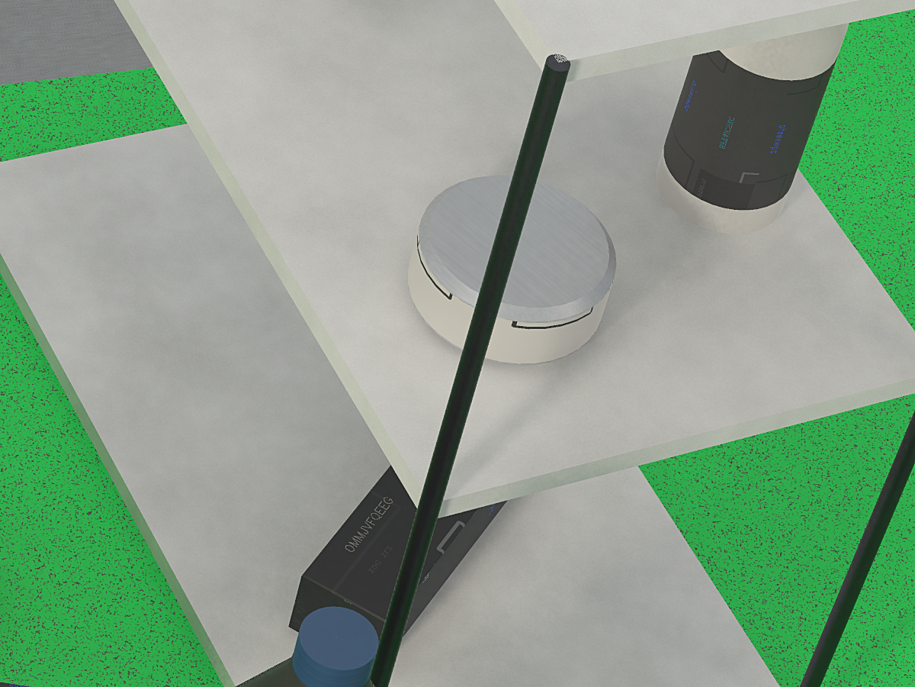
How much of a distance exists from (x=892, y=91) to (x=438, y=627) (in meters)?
0.511

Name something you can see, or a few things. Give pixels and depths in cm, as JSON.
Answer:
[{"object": "can", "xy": [540, 278], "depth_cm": 162.3}]

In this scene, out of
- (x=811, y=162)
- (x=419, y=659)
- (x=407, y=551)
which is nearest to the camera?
(x=407, y=551)

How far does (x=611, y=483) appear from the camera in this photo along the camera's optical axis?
1937mm

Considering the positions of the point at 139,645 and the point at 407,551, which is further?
the point at 139,645

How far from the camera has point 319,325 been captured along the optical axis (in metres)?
1.633

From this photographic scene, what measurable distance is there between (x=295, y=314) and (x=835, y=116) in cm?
37.3

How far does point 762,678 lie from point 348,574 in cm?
21.3

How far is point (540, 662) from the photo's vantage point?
1.850 meters

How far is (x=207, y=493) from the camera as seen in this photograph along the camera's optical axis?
1.881 meters

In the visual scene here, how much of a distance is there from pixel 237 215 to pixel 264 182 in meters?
0.335

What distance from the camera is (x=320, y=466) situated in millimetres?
1908

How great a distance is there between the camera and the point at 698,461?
1.974m

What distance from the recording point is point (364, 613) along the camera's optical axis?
1.800 meters

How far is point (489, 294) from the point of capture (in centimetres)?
147.9

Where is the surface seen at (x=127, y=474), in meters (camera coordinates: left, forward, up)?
(0.159, 1.880, -0.063)

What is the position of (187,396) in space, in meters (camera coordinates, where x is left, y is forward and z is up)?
(0.134, 1.922, -0.026)

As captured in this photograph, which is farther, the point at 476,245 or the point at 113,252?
the point at 113,252
